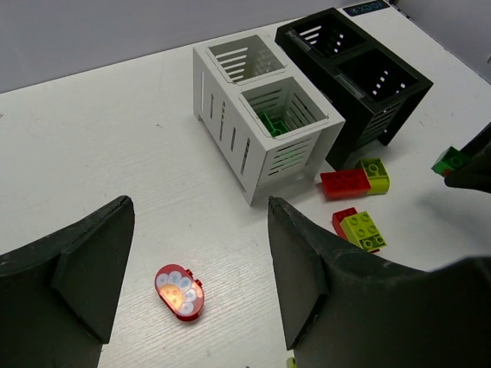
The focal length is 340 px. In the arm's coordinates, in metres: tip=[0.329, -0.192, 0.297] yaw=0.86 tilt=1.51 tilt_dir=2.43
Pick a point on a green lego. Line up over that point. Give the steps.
Green lego: pixel (377, 173)
Spot straight below the gripper: (195, 329)
Gap right in the picture ≈ 0.254 m
Gap up in the picture ≈ 0.207 m
Picture right, in the arm's axes = (cos(yaw), sin(yaw)) = (cos(0.86), sin(0.86)) = (0.652, 0.758)
Picture up, in the arm's axes = (-sin(yaw), cos(yaw)) = (-0.758, 0.652)
Move = gap right · picture right + gap up · picture up = 0.254 · (0.652, 0.758) + 0.207 · (-0.758, 0.652) = (0.009, 0.327) m
Target = tip + move = (0.329, -0.192) + (0.009, 0.327) = (0.338, 0.135) m
Length of the move = √(0.009² + 0.327²) = 0.327 m
Already lined up (within 0.02 m)? 0.327 ≥ 0.02, so no
